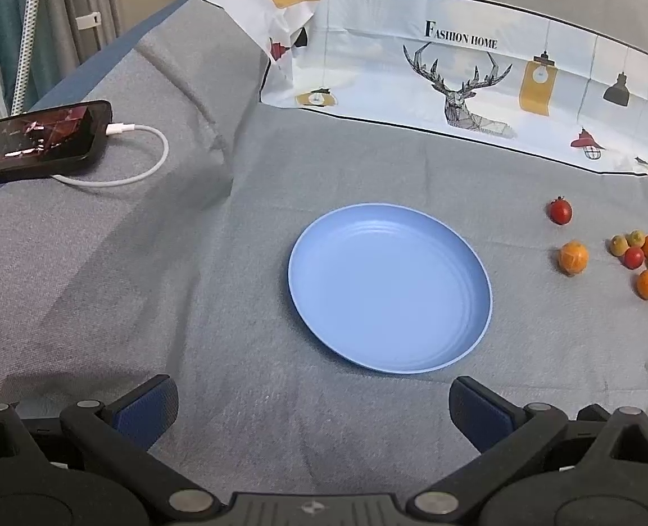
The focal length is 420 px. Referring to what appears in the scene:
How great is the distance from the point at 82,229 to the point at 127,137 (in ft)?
0.281

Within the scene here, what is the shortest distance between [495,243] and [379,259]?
0.151 m

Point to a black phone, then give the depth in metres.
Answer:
(25,146), 0.247 metres

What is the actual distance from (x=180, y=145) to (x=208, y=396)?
0.697 ft

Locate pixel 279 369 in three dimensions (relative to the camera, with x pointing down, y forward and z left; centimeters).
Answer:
(8.8, 33.9, 3.7)

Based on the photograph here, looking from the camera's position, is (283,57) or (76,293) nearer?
(76,293)

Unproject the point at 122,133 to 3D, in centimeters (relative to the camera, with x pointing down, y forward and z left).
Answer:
(-10.1, 28.5, 15.5)

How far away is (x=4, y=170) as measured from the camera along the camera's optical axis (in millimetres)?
231

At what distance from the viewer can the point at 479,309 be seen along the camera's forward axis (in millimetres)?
376

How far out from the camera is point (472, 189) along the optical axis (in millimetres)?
514

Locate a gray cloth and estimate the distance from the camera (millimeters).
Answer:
(149,263), 306 millimeters

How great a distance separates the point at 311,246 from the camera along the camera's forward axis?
407 mm

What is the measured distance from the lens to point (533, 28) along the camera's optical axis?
558mm

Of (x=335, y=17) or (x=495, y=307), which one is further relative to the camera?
(x=335, y=17)

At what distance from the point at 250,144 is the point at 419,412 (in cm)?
38.0

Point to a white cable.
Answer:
[166,148]

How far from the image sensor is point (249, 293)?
1.270 ft

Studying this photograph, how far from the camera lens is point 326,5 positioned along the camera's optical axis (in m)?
0.592

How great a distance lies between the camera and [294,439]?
1.005ft

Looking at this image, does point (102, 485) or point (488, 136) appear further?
point (488, 136)
